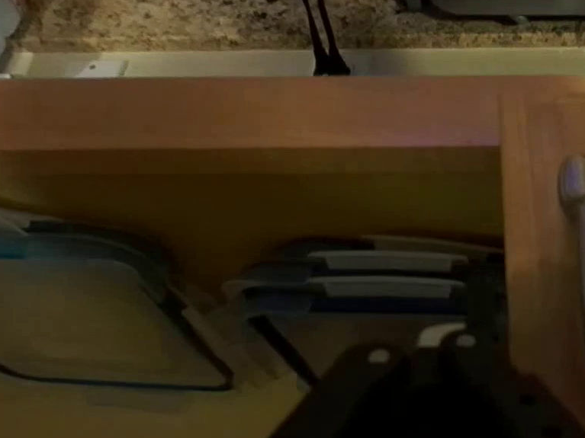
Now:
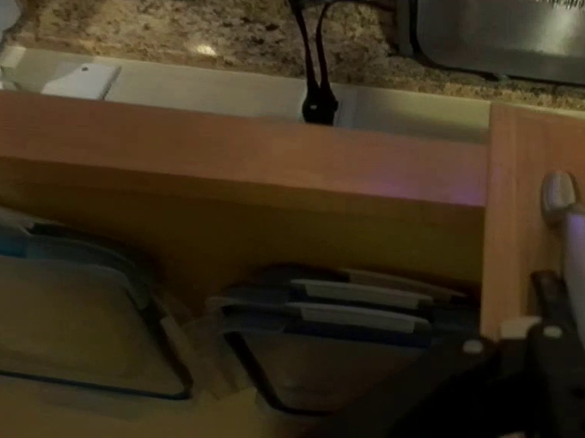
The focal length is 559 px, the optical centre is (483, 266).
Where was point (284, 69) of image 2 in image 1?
[291, 41]
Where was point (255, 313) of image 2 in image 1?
[278, 294]
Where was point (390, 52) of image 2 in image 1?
[397, 8]
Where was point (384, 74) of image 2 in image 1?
[394, 33]
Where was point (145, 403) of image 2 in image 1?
[190, 398]
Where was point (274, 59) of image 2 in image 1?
[279, 31]
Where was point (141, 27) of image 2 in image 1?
[142, 17]
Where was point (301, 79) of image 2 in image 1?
[309, 49]
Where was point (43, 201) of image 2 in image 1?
[37, 195]
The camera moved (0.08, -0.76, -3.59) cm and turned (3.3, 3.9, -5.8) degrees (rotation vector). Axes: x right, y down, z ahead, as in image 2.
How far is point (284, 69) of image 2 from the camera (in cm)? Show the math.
Same point in image 1: (291, 41)
Lens distortion: small
Corrected for the turn = (291, 41) rotated by (-3.3, -3.9, 5.8) degrees = (275, 53)
Parallax in y = 53 - 69 = -16 px
Pixels from centre = 53 - 266 = -213 px
Depth = (focal length · move down - pixels from centre · move ahead) / parallax = (559 · (-0.76) - (-213) · (-3.59)) / (-16) = (-424.84 - 764.67) / (-16) = -1189.51 / (-16) = 74.3 cm
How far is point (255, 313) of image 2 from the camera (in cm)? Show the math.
Same point in image 1: (278, 294)
Lens distortion: small
Corrected for the turn = (278, 294) rotated by (-3.3, -3.9, 5.8) degrees = (229, 304)
Parallax in x = 229 - 255 = -26 px
Pixels from centre = 229 - 483 = -254 px
Depth = (focal length · move right - pixels from centre · move ahead) / parallax = (559 · 0.08 - (-254) · (-3.59)) / (-26) = (44.72 - 911.86) / (-26) = -867.14 / (-26) = 33.4 cm
